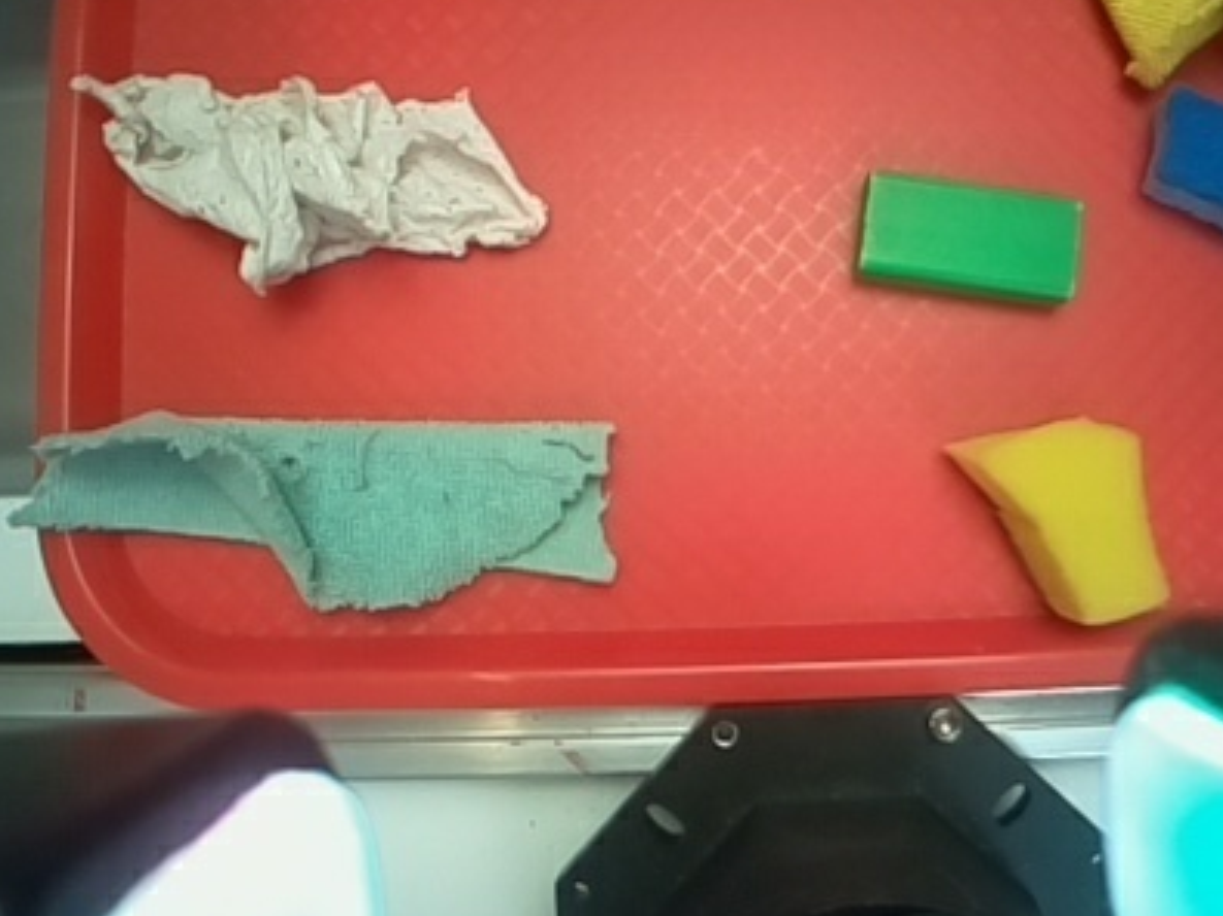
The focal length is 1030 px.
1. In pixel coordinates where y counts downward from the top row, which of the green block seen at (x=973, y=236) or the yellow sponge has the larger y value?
The yellow sponge.
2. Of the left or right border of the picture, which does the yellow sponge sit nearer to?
Right.
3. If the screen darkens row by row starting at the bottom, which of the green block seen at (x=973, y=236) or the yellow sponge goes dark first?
The yellow sponge.
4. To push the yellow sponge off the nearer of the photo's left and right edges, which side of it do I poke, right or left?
Left.
